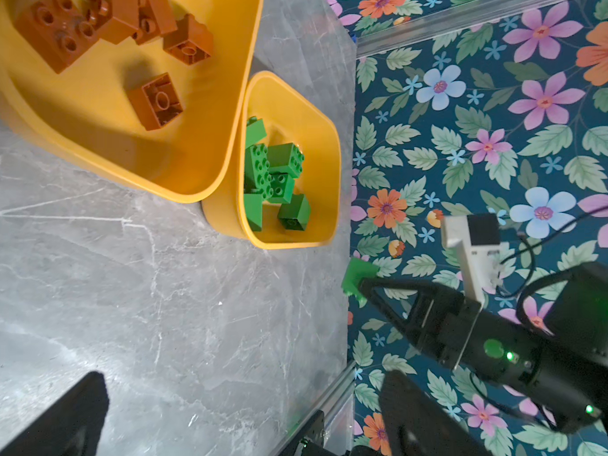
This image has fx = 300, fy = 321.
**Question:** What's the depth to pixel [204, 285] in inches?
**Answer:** Approx. 12.1 inches

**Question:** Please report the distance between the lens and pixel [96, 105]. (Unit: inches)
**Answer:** Approx. 7.6 inches

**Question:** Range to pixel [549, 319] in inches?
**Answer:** Approx. 12.2 inches

